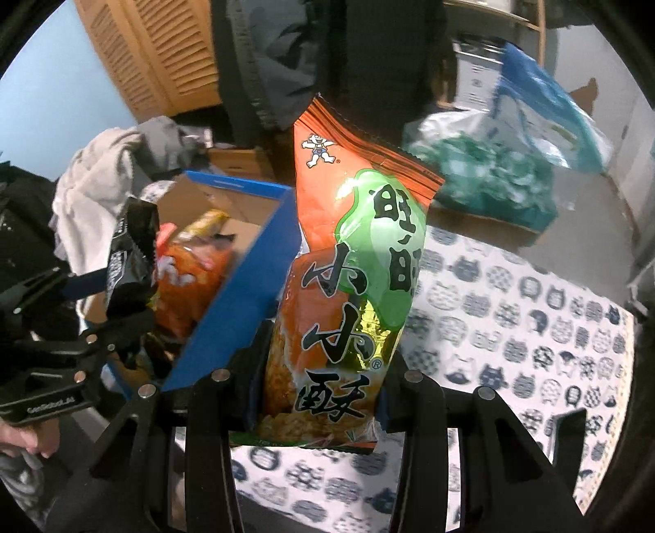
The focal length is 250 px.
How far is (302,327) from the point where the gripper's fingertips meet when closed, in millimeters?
51

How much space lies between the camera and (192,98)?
65.5 centimetres

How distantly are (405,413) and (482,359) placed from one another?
0.868 feet

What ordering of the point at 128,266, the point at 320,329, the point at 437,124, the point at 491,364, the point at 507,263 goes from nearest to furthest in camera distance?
the point at 320,329
the point at 128,266
the point at 491,364
the point at 507,263
the point at 437,124

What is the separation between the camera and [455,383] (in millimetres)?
245

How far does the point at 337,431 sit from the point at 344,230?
0.242ft

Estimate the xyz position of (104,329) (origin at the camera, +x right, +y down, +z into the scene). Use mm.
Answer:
(-121, 37, 103)

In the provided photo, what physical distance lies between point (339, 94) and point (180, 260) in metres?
0.48

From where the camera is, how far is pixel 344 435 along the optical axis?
77 mm

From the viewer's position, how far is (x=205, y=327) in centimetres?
21.9

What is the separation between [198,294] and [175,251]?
0.07 metres

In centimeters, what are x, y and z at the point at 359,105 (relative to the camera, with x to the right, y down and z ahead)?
(7.0, -26.5, 35.6)

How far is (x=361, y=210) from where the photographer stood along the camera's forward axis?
9.1 centimetres

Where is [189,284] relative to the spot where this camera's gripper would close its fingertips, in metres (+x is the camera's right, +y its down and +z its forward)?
(-0.147, -0.015, 0.133)

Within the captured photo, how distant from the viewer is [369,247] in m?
0.09

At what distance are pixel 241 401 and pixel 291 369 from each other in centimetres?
2.0

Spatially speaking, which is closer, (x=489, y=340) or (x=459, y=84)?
(x=489, y=340)

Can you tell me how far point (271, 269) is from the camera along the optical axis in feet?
0.97

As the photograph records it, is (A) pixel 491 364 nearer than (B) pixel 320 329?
No

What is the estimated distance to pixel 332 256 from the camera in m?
0.09

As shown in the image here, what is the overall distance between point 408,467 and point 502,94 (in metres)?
0.47

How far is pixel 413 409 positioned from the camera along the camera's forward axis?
0.07m

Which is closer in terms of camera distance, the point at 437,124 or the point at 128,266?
the point at 128,266

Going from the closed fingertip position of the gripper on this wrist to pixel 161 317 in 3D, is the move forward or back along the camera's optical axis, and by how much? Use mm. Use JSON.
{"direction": "forward", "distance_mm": 102}

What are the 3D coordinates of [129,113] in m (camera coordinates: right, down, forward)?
(-0.922, -0.749, 0.814)

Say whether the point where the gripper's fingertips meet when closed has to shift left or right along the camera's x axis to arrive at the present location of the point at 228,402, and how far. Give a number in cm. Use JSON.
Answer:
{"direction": "left", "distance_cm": 2.9}

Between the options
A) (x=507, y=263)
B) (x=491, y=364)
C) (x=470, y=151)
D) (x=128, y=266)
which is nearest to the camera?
(x=128, y=266)
